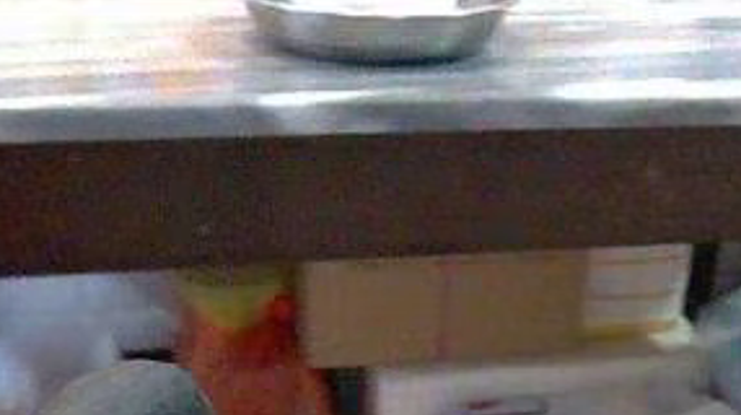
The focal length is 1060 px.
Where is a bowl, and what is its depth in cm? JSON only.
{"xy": [382, 16], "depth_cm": 50.5}
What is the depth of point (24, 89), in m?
0.469
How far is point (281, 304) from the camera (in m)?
1.080
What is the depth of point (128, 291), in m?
1.174
